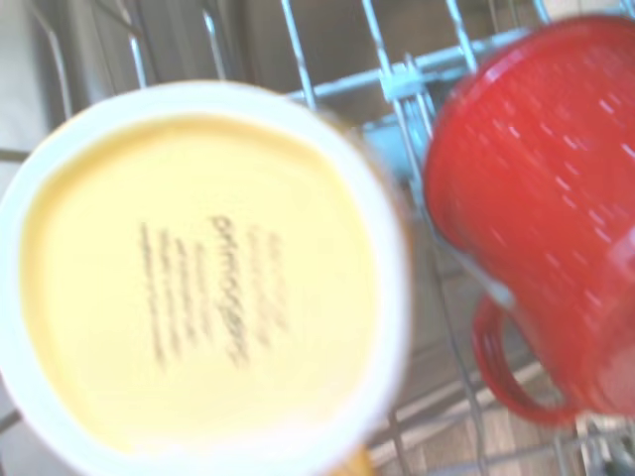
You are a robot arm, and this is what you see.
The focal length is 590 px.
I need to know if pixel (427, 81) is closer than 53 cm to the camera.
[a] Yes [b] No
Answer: [a] Yes
